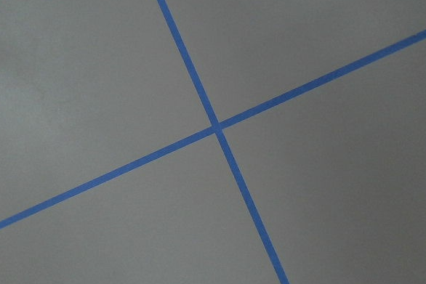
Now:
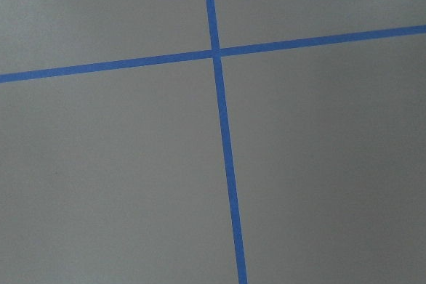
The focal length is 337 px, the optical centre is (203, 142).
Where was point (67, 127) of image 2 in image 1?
[111, 230]
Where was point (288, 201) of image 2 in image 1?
[326, 243]
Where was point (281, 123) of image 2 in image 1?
[296, 172]
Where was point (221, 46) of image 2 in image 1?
[220, 120]
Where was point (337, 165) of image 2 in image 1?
[361, 197]
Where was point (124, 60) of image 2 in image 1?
[141, 158]
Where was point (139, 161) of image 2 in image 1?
[180, 243]
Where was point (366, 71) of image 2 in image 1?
[361, 100]
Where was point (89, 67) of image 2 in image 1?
[113, 173]
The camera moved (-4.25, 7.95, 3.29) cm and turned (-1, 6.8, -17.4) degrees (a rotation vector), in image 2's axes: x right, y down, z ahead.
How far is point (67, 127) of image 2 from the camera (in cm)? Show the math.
Match in image 1: (111, 230)
Lens distortion: small
With the camera's turn undone = (111, 230) rotated by (1, -6.8, 17.4) degrees = (45, 189)
Shift in y = 189 - 127 = 62 px
Pixels from centre = 189 - 142 = 47 px
Depth = (focal length · move down - pixels from centre · move ahead) / shift = (337 · 7.95 - 47 · 3.29) / 62 = (2679.15 - 154.63) / 62 = 2524.52 / 62 = 40.7 cm
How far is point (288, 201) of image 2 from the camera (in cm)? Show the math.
Match in image 1: (326, 243)
Lens distortion: small
With the camera's turn undone = (326, 243) rotated by (1, -6.8, 17.4) degrees = (249, 259)
Shift in y = 259 - 201 = 58 px
Pixels from centre = 259 - 142 = 117 px
Depth = (focal length · move down - pixels from centre · move ahead) / shift = (337 · 7.95 - 117 · 3.29) / 58 = (2679.15 - 384.93) / 58 = 2294.22 / 58 = 39.6 cm
